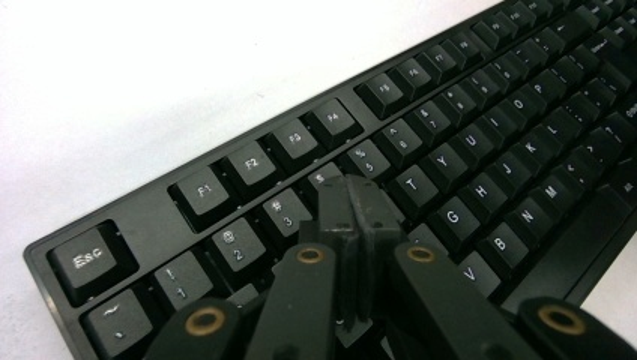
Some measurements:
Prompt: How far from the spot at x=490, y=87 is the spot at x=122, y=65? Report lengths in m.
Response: The spot at x=122, y=65 and the spot at x=490, y=87 are 0.173 m apart.

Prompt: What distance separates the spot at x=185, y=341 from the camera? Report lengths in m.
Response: Measured from the camera, the spot at x=185, y=341 is 0.050 m away.

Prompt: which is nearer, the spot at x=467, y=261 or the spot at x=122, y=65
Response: From the camera's viewpoint, the closer of the spot at x=467, y=261 and the spot at x=122, y=65 is the spot at x=467, y=261.

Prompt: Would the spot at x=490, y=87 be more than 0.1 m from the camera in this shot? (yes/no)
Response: Yes.

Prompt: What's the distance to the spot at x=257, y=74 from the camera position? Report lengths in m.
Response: The camera is separated from the spot at x=257, y=74 by 0.162 m.

